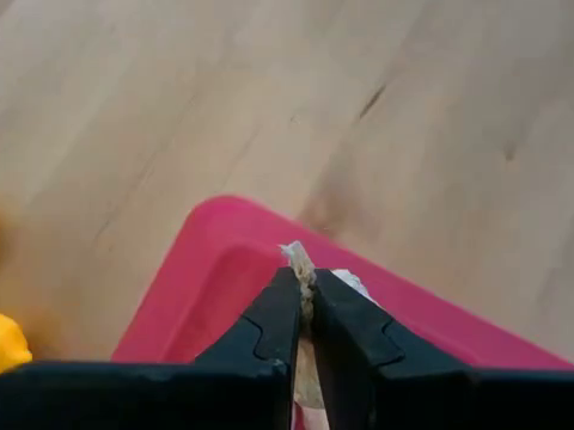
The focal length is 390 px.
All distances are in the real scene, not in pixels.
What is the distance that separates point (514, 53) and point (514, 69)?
0.012 m

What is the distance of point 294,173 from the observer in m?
0.236

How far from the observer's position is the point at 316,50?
0.251 metres

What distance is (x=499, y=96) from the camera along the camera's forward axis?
25.9 centimetres

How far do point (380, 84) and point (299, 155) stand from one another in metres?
0.071

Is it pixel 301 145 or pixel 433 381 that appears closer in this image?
pixel 433 381

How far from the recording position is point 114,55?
23.7 cm

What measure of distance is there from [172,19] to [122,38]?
35 mm

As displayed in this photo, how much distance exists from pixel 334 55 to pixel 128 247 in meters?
0.176

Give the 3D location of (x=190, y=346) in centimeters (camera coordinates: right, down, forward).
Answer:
(-5.5, 7.5, 21.4)

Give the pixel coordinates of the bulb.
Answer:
[350,283]

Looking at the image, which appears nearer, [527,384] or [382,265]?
[527,384]

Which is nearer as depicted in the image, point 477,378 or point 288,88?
point 477,378

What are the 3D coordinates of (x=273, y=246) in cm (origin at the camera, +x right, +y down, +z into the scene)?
(-0.9, 1.9, 22.7)

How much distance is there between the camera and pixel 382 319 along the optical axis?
2.93 inches

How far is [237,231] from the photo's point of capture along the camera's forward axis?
22.7 cm

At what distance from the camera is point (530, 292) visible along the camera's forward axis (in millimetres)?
239

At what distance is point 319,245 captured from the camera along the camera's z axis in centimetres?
22.8
